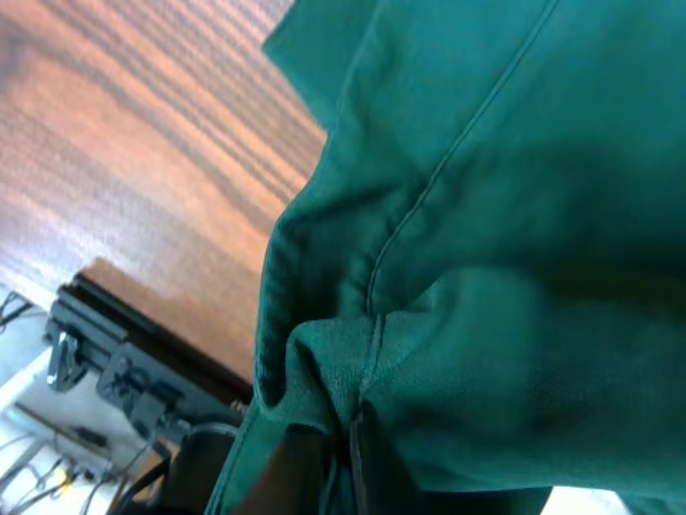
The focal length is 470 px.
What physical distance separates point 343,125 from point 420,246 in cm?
6.0

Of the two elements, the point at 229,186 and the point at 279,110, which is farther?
the point at 229,186

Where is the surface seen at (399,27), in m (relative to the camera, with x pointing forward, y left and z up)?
(0.175, -0.021, 0.087)

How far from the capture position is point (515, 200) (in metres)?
0.195

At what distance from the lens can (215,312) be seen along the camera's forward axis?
0.285 m

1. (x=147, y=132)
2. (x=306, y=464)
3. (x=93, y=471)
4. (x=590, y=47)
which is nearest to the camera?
(x=306, y=464)

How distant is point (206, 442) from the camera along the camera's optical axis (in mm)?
300

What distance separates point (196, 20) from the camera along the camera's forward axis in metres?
0.198

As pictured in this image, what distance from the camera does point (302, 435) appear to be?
7.6 cm

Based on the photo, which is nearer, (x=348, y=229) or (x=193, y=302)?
(x=348, y=229)

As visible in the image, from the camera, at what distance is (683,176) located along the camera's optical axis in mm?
181

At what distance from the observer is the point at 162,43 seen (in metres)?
0.207

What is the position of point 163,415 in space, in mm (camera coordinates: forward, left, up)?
(307, 119, -105)

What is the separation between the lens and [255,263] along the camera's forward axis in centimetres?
25.8

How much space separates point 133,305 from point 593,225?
10.49 inches

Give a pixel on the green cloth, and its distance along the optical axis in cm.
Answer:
(569, 215), 19.4 cm

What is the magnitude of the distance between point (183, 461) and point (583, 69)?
0.970 feet

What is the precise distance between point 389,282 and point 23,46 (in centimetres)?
21.1
